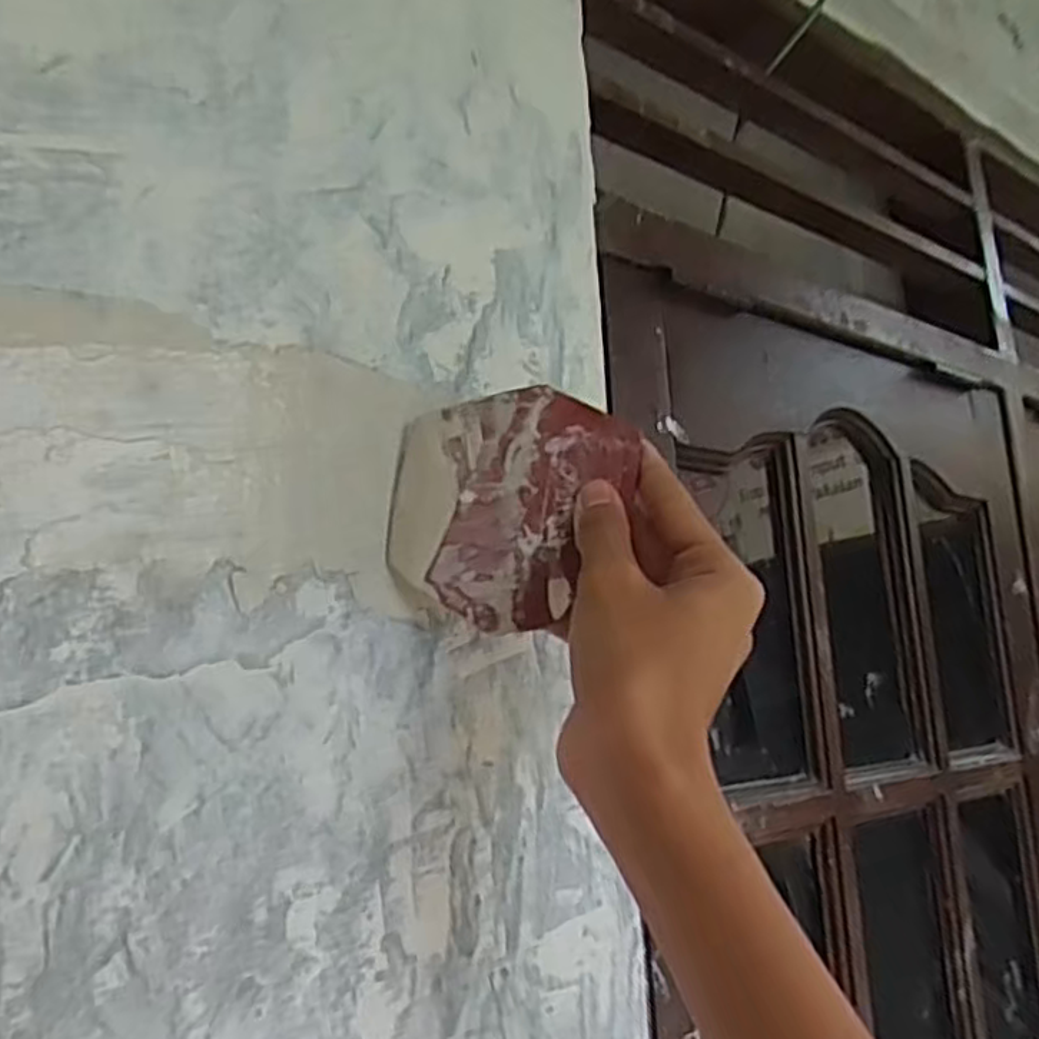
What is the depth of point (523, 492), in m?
0.367
